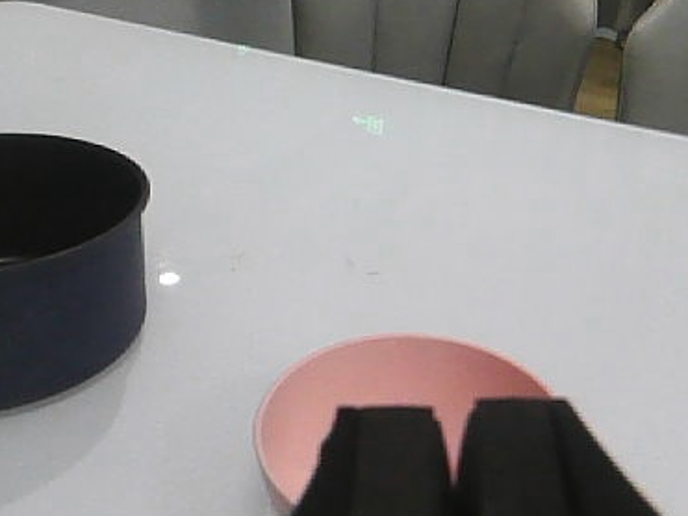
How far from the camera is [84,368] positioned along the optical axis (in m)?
0.490

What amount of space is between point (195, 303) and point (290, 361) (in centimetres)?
8.3

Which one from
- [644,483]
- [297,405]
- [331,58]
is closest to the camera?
[297,405]

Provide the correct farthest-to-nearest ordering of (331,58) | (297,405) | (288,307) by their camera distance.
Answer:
(331,58) → (288,307) → (297,405)

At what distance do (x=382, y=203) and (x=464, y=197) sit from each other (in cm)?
6.8

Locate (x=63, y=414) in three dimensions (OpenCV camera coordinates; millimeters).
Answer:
(-139, 78, 479)

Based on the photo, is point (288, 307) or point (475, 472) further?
point (288, 307)

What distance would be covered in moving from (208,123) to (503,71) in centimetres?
67.8

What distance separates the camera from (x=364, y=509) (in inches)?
3.61

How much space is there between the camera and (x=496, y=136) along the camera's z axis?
846mm

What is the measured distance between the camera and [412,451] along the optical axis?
0.101 meters

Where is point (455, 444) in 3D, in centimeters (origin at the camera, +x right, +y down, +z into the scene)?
(5.2, 8.7, 42.8)

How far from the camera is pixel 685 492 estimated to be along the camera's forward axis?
439 millimetres

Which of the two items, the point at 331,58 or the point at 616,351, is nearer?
the point at 616,351

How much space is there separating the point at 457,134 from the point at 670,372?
0.377m

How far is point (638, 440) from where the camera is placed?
0.473 meters

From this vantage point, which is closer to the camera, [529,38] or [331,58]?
[529,38]

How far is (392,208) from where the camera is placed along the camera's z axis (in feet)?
2.307

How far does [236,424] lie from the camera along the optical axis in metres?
0.476

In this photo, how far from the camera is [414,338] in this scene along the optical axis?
1.472ft

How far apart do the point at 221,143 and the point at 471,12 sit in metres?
0.746

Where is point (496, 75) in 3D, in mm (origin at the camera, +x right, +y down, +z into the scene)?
(236, -284, 1396)

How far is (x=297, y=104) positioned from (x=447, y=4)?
631 millimetres
